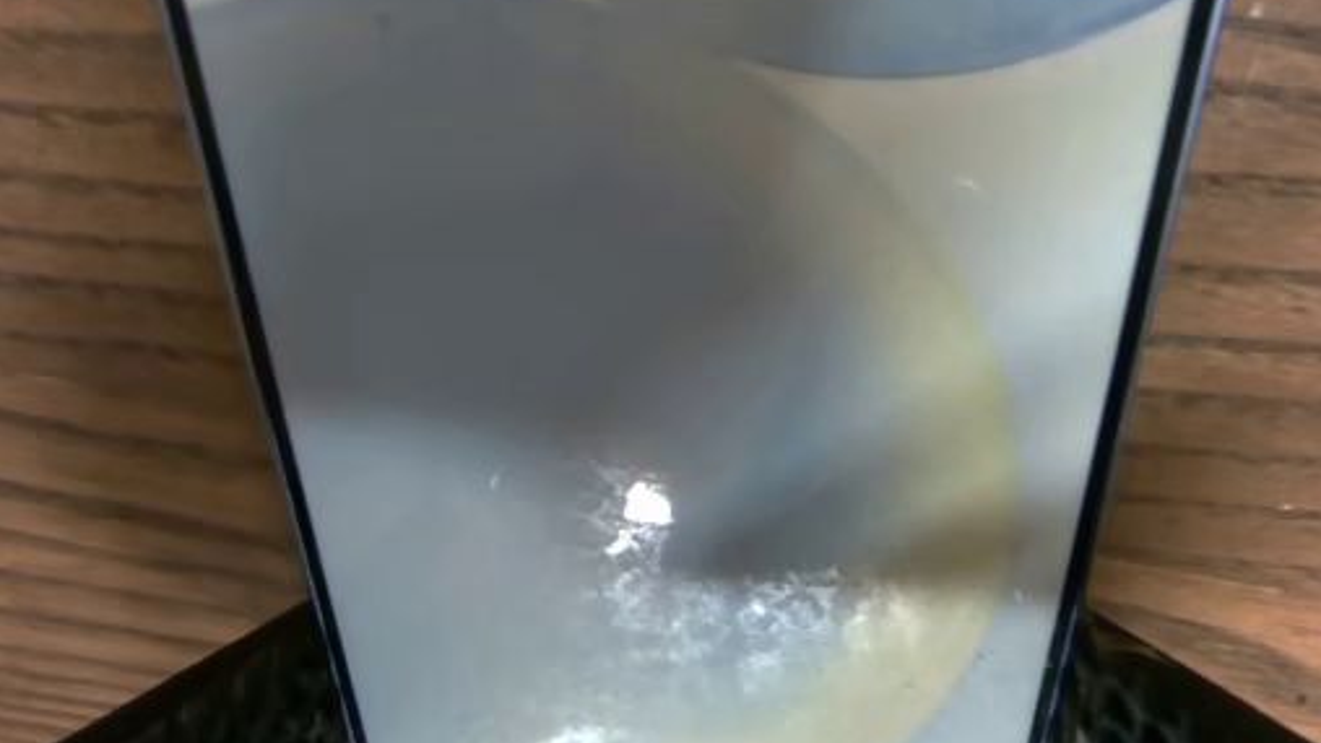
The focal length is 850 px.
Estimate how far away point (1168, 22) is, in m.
0.063
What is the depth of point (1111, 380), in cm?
7.6
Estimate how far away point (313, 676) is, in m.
0.087
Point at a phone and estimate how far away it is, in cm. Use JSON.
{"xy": [693, 154], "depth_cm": 6.6}
